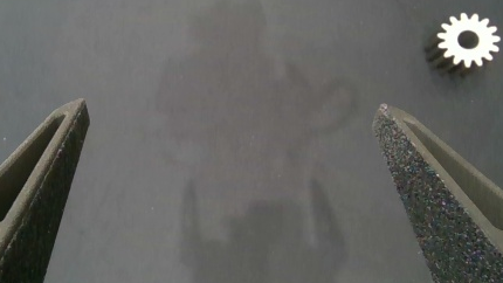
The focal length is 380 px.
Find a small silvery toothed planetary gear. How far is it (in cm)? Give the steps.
Pixel: (463, 45)
Endpoints: (450, 70), (480, 20)
Size in pixels = √((480 − 450)² + (70 − 20)²) = 58 px
Real size ≈ 4.1 cm
Distance = focal length × real size / size in pixels = 380 × 4.1 / 58 = 26.9 cm
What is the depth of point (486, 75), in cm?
29.4
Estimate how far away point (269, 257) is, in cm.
30.5
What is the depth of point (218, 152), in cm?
32.3
